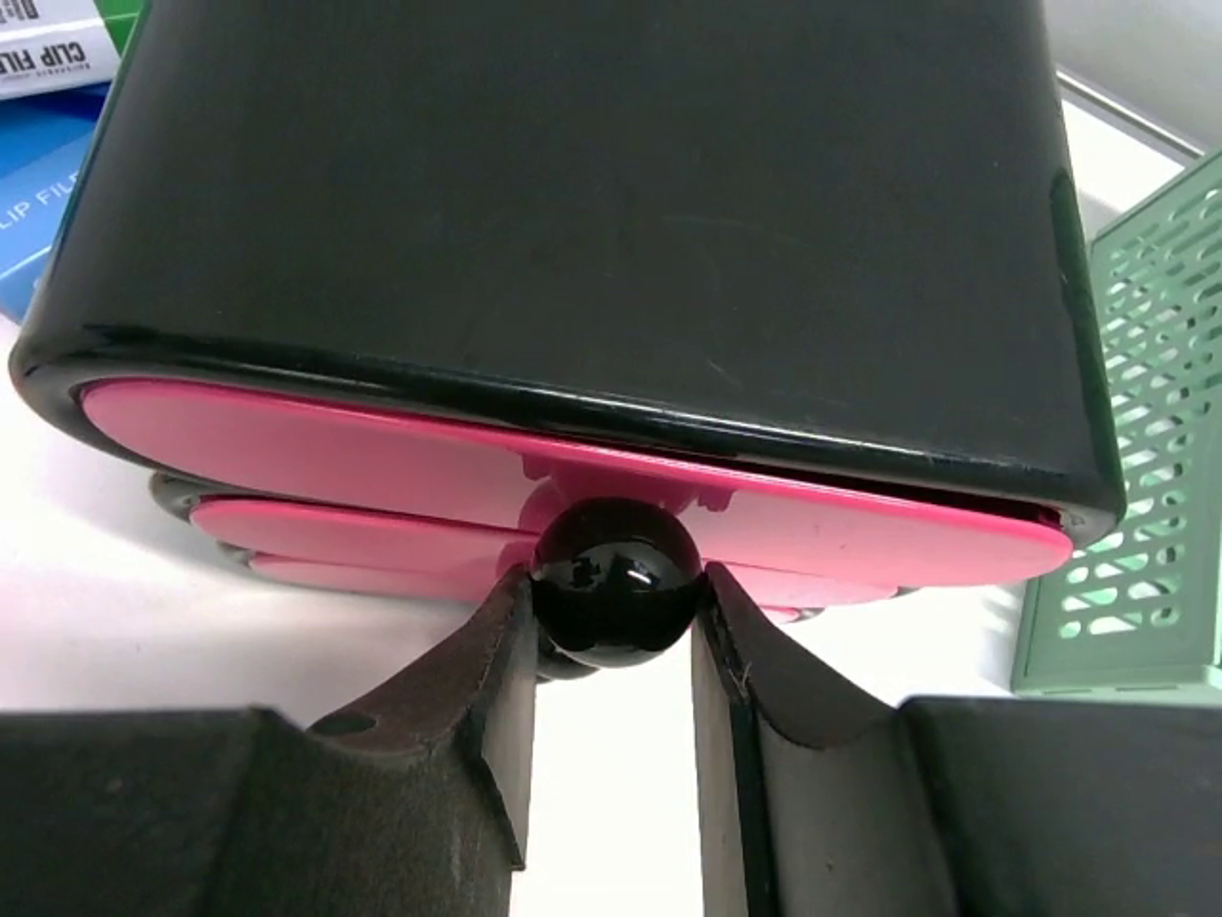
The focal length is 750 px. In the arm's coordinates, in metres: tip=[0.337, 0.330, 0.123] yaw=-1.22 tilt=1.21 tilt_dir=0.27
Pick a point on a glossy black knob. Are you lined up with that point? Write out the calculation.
Glossy black knob: pixel (617, 591)
Where the gripper would land, going straight down: (610, 581)
Offset right in the image ≈ -0.003 m
Offset up in the image ≈ -0.006 m
Image right, in the arm's axes = (cos(yaw), sin(yaw)) = (cos(-1.22), sin(-1.22)) = (0.344, -0.939)
Image up, in the arm's axes = (-sin(yaw), cos(yaw)) = (0.939, 0.344)
Move = offset right * image right + offset up * image up = -0.003 * (0.344, -0.939) + (-0.006) * (0.939, 0.344) = (-0.007, 0.001) m
Target = tip + move = (0.337, 0.330) + (-0.007, 0.001) = (0.330, 0.331) m
Distance to move = sqrt((-0.007)^2 + 0.001^2) = 0.007 m
Lined up (within 0.02 m)? 0.007 < 0.02, so yes
